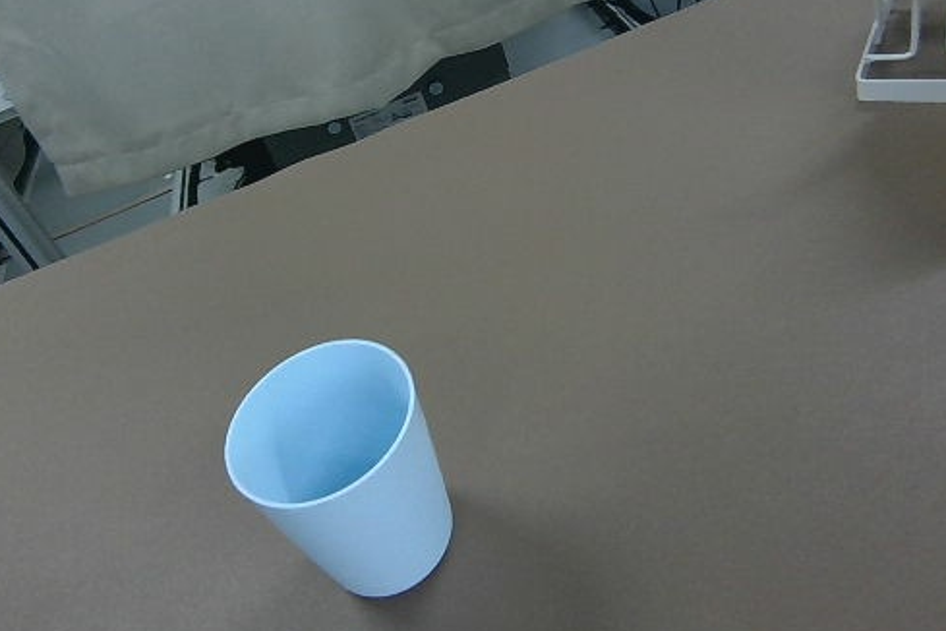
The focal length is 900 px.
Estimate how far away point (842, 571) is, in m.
0.310
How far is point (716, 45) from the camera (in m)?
0.588
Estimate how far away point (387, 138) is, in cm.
63.6
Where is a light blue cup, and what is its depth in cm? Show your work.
Location: (329, 450)
Edge pixels: (297, 356), (374, 595)
Size in pixels = √((374 - 297)² + (595 - 356)²) = 251 px
True size ≈ 9.9 cm
Depth = focal length · true size / size in pixels = 900 · 9.9 / 251 = 35.5 cm
